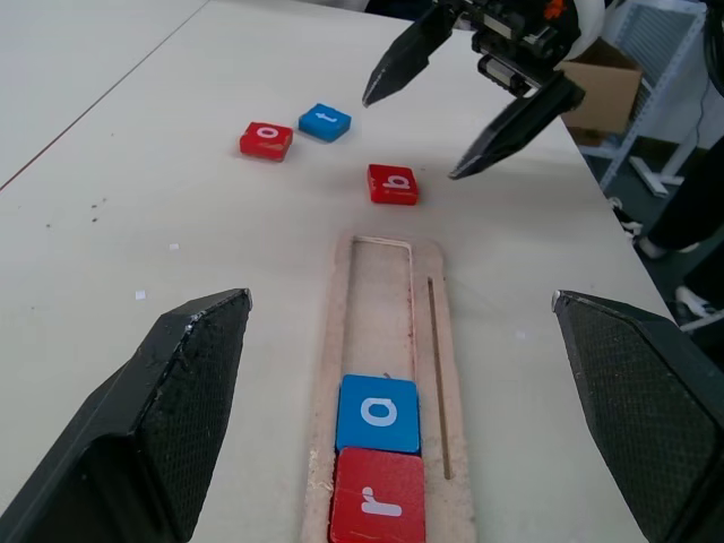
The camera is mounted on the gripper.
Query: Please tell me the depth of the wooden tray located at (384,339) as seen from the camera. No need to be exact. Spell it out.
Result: twenty-one centimetres
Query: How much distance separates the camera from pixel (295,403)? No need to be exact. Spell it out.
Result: eighteen centimetres
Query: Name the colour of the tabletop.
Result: The tabletop is white.
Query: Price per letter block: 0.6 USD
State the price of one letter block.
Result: One letter block costs 0.6 USD.
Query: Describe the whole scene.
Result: A pale tabletop holds a narrow wooden tray with a blue block and a red block lined up at its near end, while two red blocks and a blue block lie loose beyond it. Dark gripper fingers frame the tray on both sides, and another robot gripper reaches in from the top. A cardboard box and some metal shelving are visible in the background at the right.
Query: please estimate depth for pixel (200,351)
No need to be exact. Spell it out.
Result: eight centimetres
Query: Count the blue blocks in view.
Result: Two blue blocks.
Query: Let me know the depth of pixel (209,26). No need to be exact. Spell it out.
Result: forty-eight centimetres
